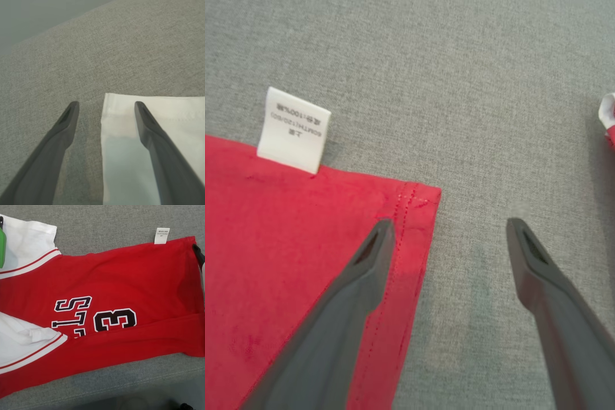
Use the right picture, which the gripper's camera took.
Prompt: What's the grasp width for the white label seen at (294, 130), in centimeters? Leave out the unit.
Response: 2.7

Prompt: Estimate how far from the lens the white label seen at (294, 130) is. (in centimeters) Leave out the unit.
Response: 12.1

